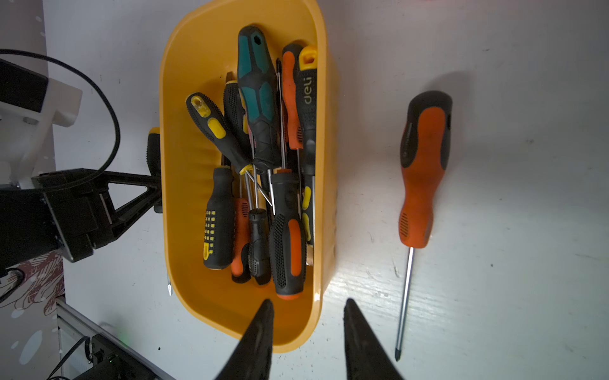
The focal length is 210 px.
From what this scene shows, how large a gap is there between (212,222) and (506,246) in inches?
9.10

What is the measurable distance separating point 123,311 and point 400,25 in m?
0.555

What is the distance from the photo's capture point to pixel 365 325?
0.079 meters

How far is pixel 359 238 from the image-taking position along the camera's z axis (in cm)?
18.8

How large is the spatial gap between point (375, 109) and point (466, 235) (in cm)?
11.1

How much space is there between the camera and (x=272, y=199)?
0.190m

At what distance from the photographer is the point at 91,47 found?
0.373 m

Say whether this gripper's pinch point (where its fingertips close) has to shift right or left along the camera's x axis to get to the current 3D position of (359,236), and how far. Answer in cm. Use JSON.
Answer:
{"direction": "right", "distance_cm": 4.8}

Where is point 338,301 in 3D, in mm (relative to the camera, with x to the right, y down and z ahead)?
(32, 99, 201)

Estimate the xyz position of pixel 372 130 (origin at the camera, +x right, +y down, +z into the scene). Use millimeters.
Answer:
(57, -45, 178)

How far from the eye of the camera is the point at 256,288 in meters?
0.207

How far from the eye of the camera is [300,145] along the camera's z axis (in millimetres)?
186

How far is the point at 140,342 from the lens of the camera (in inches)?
14.24

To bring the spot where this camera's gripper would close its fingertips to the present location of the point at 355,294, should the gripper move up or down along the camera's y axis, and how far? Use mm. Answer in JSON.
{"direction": "down", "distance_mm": 39}

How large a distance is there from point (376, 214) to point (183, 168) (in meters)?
0.188

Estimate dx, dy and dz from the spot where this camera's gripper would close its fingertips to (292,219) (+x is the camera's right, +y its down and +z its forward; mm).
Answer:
(-10, -27, 81)

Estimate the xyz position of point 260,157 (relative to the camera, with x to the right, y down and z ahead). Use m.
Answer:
(-0.038, -0.026, 0.188)

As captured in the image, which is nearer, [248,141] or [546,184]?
[546,184]

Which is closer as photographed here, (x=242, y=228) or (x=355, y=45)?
(x=355, y=45)

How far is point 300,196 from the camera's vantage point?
188 mm

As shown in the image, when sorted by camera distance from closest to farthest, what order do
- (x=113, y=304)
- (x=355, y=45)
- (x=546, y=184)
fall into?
(x=546, y=184), (x=355, y=45), (x=113, y=304)

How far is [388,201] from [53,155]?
697 mm

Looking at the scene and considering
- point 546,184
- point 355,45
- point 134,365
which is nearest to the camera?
point 546,184

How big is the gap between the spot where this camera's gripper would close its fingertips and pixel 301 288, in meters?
0.077

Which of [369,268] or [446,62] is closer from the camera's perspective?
[446,62]

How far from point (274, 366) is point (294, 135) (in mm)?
237

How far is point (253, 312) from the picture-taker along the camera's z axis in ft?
0.608
